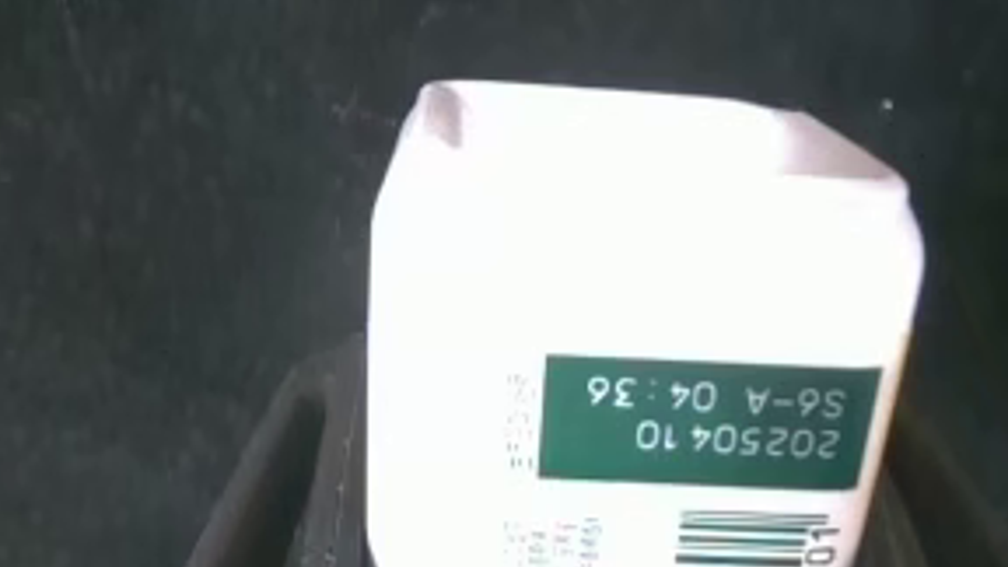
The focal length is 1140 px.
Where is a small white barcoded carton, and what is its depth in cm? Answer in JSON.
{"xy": [649, 250], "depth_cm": 9.0}
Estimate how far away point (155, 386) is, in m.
0.12
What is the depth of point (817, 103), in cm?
10.3
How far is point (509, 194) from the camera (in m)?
0.09
